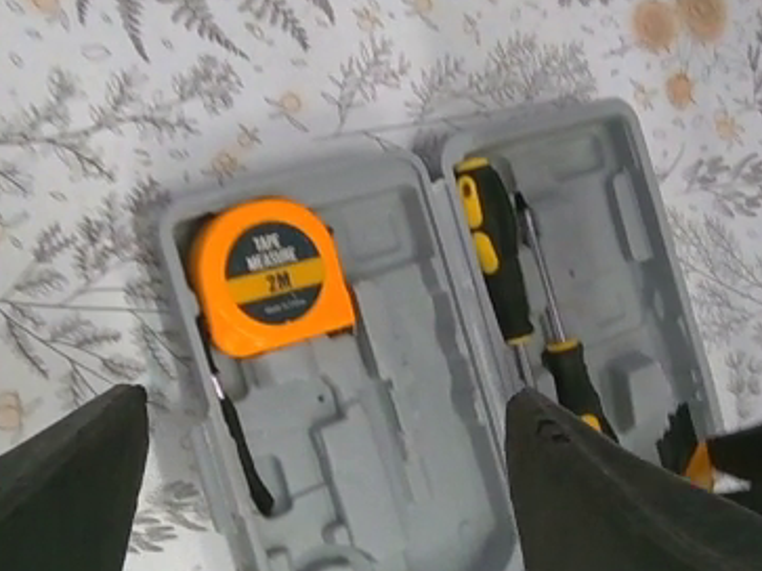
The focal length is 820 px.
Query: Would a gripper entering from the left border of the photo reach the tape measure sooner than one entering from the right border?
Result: Yes
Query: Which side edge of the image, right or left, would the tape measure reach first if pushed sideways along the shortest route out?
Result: Left
